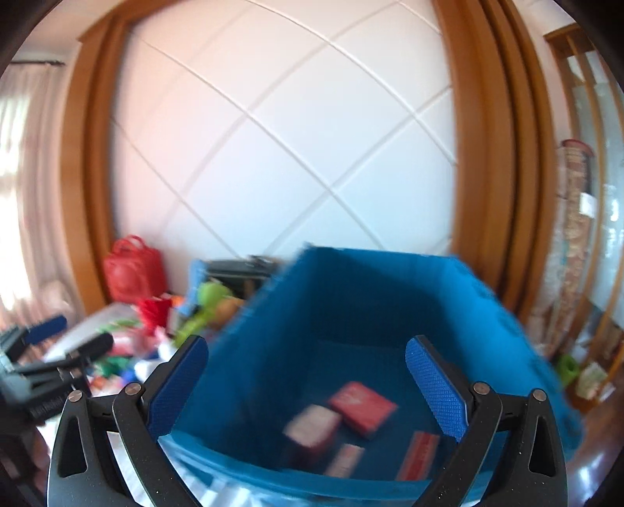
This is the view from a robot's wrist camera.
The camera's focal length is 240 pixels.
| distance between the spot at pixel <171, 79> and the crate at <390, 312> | 122 cm. |
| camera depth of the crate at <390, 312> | 63 cm. |
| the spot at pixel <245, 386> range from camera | 28 cm. |
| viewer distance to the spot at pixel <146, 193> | 85 cm. |
